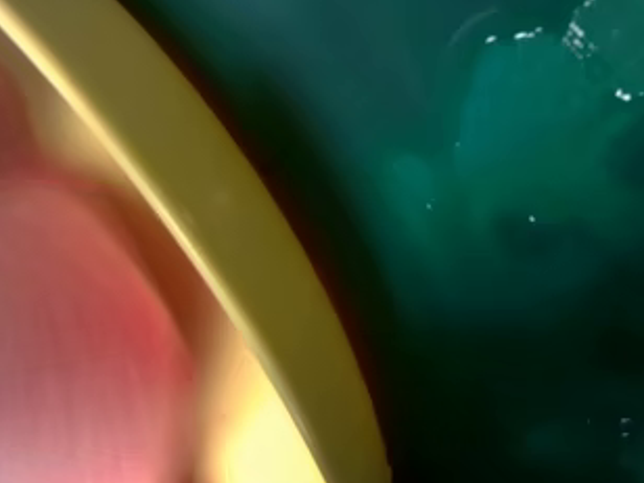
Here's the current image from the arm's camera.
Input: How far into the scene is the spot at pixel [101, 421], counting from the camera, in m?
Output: Somewhere near 0.113 meters.
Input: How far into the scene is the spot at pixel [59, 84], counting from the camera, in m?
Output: Somewhere near 0.075 meters.
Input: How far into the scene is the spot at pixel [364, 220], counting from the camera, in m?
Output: Somewhere near 0.077 meters.
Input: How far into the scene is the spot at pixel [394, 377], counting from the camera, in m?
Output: Somewhere near 0.084 meters.
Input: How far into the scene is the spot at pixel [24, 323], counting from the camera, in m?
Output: Somewhere near 0.111 meters.
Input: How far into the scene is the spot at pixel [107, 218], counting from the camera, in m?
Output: Somewhere near 0.101 meters.
